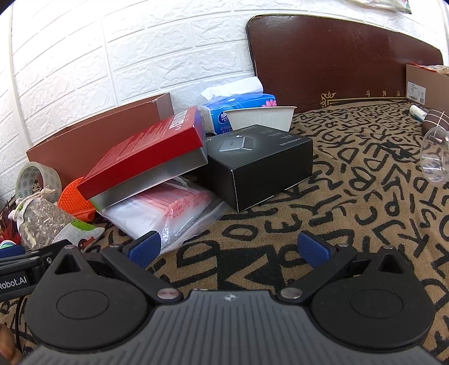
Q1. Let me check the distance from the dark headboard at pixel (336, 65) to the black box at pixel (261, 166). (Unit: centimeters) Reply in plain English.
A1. The 3D distance between the dark headboard at pixel (336, 65) and the black box at pixel (261, 166) comes to 43.3 centimeters.

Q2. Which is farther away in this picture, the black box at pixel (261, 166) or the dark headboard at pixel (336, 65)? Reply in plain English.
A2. As for the black box at pixel (261, 166) and the dark headboard at pixel (336, 65), the farther away is the dark headboard.

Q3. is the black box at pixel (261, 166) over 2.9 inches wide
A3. yes

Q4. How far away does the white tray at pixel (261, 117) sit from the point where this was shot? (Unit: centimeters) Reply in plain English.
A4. The depth of the white tray at pixel (261, 117) is 30.0 centimeters.

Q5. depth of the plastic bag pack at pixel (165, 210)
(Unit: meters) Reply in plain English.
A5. The plastic bag pack at pixel (165, 210) lies at roughly 0.167 meters from the camera.

